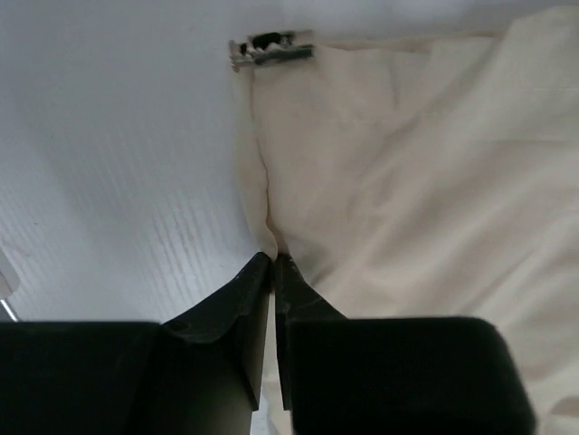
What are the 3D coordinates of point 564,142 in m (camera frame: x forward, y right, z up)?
(0.137, 0.107, 0.031)

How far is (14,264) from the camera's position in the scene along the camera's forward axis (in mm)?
150

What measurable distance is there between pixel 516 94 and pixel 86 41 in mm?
151

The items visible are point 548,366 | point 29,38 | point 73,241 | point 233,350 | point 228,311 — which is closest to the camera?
point 233,350

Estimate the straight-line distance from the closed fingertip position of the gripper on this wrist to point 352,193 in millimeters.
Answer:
42

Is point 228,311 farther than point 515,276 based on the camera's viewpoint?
No

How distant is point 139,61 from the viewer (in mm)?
119

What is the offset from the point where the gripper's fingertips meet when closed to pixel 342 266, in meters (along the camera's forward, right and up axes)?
(0.004, 0.028, -0.003)

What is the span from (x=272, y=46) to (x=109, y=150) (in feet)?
0.232

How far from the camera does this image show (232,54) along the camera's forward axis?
4.70 inches

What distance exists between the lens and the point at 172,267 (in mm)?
157

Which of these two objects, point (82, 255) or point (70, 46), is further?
point (82, 255)

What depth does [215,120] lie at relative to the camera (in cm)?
13.0

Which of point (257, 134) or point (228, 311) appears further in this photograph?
point (257, 134)

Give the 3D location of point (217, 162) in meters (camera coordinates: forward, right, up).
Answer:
(0.137, -0.029, 0.023)

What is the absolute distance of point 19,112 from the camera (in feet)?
0.404

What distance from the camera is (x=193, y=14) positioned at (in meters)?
0.114

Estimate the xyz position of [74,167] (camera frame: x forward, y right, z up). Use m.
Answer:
(0.133, -0.083, 0.021)

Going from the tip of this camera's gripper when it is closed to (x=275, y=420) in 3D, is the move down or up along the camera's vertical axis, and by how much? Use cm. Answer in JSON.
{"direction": "down", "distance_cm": 10.2}

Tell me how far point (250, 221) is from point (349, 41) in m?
0.076

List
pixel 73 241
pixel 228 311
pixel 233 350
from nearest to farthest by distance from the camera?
pixel 233 350 < pixel 228 311 < pixel 73 241

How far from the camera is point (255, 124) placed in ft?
0.426

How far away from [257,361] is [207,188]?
69mm

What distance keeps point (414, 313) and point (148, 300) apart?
125 mm

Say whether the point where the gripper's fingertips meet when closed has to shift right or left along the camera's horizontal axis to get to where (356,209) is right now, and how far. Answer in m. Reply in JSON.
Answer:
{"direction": "right", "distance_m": 0.032}

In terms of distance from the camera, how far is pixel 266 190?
0.462 feet

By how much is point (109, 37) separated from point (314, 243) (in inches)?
4.07
